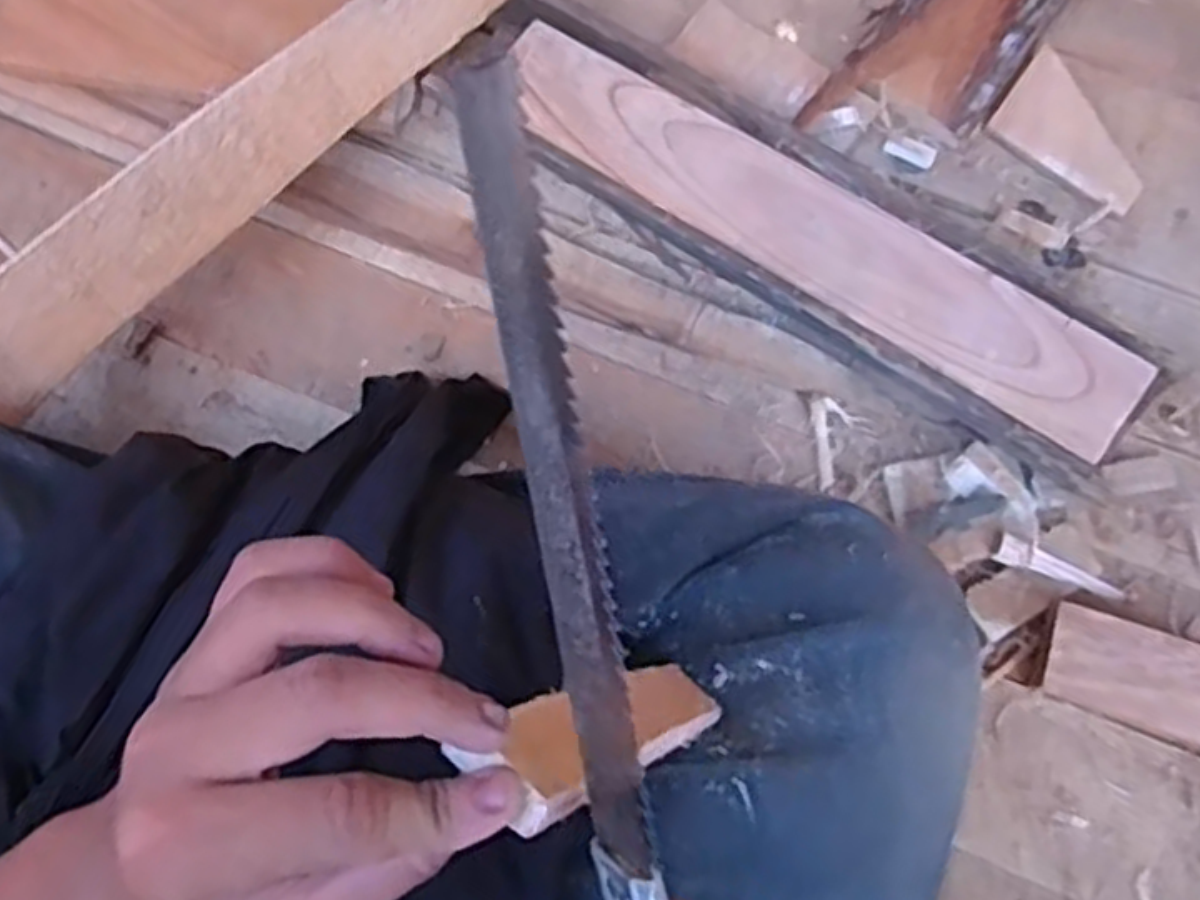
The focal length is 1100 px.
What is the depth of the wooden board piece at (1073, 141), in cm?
65.2
